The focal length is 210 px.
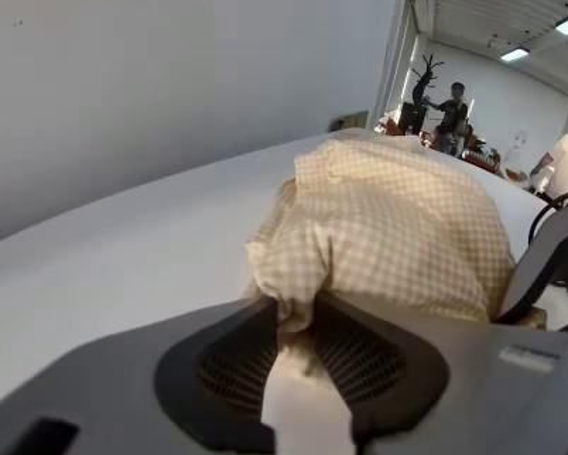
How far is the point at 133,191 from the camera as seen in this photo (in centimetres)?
22.1

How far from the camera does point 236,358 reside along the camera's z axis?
7.9cm

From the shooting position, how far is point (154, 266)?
14.8 centimetres

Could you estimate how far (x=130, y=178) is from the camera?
267mm

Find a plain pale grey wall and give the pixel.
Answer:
(113, 17)

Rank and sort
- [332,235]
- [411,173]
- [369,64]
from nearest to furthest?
[332,235], [411,173], [369,64]

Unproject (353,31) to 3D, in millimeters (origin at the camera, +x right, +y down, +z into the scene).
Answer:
(273, -743, 590)

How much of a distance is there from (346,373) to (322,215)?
8.8 centimetres

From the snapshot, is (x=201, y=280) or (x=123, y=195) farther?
(x=123, y=195)

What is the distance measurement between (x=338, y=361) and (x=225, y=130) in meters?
0.394

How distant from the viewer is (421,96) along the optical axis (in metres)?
2.066

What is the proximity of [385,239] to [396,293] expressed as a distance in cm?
3.3

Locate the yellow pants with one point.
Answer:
(397, 238)

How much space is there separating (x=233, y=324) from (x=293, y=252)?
0.052 metres

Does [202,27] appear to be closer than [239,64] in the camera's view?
Yes

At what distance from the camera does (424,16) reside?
1.881 metres

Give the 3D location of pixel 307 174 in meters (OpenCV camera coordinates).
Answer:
(0.024, -0.053, 0.210)

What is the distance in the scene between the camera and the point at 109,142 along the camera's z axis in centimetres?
21.9

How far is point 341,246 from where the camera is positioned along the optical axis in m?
0.123
